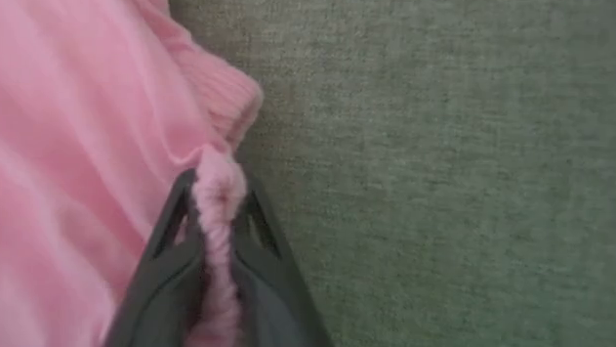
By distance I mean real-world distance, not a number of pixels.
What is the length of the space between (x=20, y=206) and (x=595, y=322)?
140 millimetres

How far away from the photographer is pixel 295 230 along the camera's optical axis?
0.12 meters

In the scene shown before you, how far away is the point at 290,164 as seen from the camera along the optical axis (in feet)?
0.40

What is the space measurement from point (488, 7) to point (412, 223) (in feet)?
0.17

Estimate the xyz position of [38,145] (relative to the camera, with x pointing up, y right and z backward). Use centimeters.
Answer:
(0.8, -7.2, -11.8)

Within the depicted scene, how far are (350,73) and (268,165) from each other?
0.099 ft

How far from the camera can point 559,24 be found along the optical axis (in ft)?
0.37

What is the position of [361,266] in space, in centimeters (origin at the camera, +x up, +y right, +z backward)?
(-2.2, 1.2, -11.7)

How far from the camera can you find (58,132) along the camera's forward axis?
0.12 m

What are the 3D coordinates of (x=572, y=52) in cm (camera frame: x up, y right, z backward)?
(2.6, 5.6, -11.1)

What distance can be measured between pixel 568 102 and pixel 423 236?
4.1cm

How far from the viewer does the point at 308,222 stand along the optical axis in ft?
0.40

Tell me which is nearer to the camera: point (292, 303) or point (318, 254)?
point (292, 303)

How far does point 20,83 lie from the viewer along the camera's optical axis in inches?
4.79

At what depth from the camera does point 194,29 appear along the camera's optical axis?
0.13 metres

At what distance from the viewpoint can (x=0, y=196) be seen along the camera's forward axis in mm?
127

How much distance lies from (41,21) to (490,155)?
11.5 cm

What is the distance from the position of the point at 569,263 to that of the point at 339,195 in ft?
0.16

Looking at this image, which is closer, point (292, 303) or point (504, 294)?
point (292, 303)

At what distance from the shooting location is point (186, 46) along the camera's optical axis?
117 millimetres
